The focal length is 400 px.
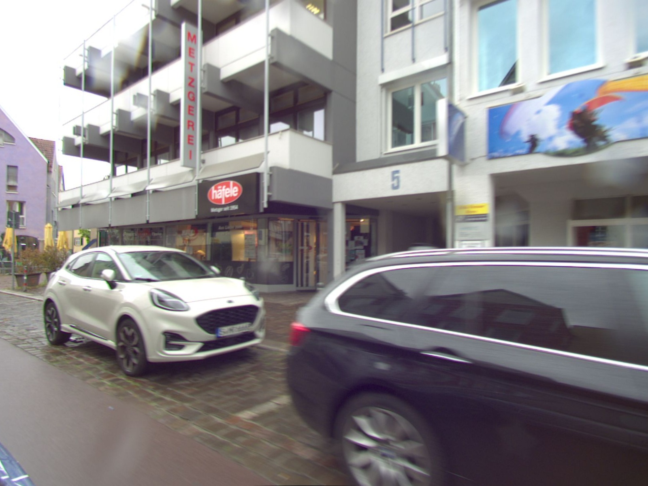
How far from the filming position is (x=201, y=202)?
38.0 feet

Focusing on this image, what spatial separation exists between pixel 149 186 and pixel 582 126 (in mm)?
12170

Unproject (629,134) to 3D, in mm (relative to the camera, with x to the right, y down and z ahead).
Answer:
(4829, -1675, 6601)

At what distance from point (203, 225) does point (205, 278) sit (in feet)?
37.3

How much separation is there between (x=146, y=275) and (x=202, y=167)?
757 cm

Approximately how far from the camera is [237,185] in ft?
34.9

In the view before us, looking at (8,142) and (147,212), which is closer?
(147,212)

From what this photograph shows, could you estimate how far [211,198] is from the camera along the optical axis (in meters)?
11.3

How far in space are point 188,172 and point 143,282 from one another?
8431 millimetres

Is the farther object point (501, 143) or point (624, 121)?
point (501, 143)

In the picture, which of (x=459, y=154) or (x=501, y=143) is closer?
(x=501, y=143)

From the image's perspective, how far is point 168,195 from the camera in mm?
13007

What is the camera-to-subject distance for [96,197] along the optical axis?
53.0ft

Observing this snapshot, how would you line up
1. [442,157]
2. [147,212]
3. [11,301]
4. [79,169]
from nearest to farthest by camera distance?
[442,157], [11,301], [147,212], [79,169]

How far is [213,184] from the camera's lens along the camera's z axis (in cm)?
1126

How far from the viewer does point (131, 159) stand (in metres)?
20.3

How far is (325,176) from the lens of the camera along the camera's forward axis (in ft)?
38.8

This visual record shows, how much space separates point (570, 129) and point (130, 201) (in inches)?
537

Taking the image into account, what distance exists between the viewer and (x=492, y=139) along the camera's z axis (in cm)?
787

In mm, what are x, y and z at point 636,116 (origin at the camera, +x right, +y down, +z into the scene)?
(4881, -1924, 6519)

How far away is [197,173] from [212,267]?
6707mm

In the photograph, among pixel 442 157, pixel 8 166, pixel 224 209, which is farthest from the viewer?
pixel 8 166

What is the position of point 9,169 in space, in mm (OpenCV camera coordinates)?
(-26406, -5994, 32801)
